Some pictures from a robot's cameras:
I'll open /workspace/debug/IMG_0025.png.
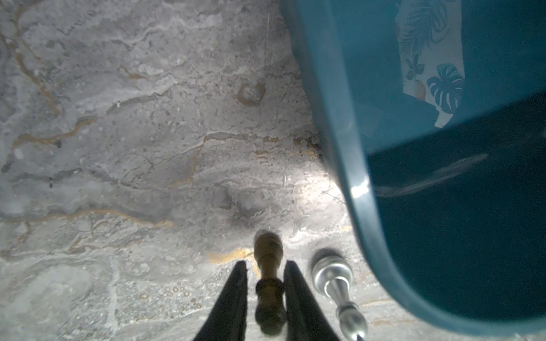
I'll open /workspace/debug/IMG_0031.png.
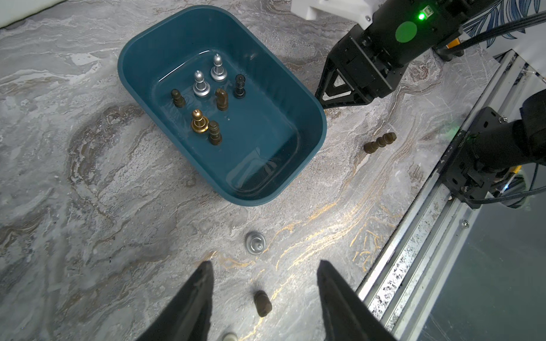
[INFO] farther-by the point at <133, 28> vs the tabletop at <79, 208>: 64 millimeters.
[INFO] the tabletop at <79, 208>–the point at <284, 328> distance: 277 millimeters.
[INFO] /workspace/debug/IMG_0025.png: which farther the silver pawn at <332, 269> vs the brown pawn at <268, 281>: The silver pawn.
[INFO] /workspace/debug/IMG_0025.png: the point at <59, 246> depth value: 114 millimeters.
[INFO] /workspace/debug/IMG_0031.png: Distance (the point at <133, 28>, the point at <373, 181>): 435 millimeters.
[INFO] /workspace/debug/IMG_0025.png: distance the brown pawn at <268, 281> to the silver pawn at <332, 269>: 47 millimeters.
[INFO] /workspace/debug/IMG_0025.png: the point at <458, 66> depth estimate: 98 millimeters.
